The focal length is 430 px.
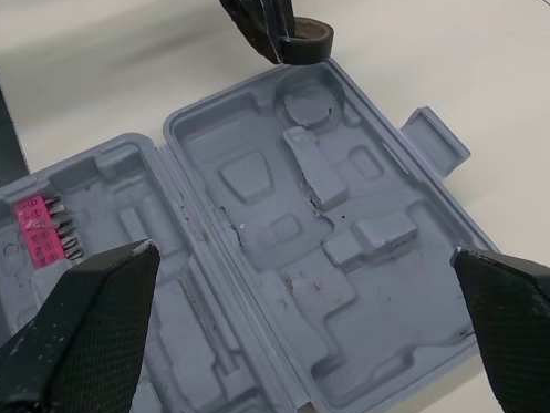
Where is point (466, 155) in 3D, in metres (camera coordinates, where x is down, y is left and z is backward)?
(-0.027, -0.102, -0.229)

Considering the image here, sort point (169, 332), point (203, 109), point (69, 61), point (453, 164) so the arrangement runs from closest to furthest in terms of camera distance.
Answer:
point (169, 332)
point (453, 164)
point (203, 109)
point (69, 61)

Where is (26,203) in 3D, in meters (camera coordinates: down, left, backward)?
(-0.002, 0.140, -0.242)

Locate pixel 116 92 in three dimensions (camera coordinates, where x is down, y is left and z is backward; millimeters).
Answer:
(-78, 110, -301)

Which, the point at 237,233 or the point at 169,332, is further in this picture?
the point at 237,233

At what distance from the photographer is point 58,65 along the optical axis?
317 mm

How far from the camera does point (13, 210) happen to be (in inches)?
9.49

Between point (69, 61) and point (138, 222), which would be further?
point (69, 61)

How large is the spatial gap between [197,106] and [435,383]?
0.657ft

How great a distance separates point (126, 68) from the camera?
1.023 ft

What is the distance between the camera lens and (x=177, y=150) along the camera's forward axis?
25.5 cm

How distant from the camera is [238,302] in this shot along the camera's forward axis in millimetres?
208

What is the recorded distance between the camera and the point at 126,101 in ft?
0.97

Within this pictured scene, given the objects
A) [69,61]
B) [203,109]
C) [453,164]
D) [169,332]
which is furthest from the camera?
[69,61]

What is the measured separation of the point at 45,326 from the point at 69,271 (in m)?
0.01

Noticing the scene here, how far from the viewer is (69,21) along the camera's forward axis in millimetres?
340

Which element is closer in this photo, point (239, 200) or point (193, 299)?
point (193, 299)

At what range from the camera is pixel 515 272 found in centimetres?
7.7

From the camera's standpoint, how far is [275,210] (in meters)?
0.24

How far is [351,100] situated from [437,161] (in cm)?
6.6

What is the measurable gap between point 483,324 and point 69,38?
34.9 centimetres

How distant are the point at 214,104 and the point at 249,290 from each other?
0.394ft

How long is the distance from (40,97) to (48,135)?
0.04 m
